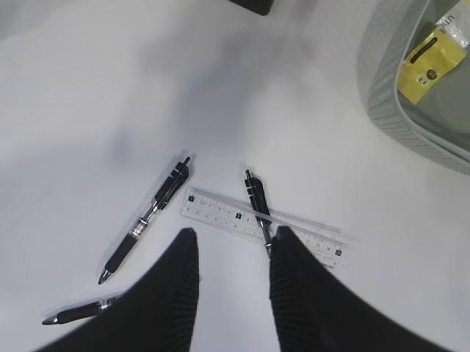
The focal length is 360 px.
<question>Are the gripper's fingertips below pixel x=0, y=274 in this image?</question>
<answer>nope</answer>
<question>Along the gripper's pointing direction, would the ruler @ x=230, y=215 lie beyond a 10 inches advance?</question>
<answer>nope</answer>
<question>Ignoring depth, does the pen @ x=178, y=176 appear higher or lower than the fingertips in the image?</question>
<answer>higher</answer>
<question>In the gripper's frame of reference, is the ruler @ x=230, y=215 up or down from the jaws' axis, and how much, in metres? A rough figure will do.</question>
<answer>0.12 down</answer>
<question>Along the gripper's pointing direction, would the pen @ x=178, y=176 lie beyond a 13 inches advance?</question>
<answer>nope</answer>
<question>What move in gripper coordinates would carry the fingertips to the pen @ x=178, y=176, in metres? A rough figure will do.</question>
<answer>0.05 left; 0.08 down; 0.21 forward</answer>
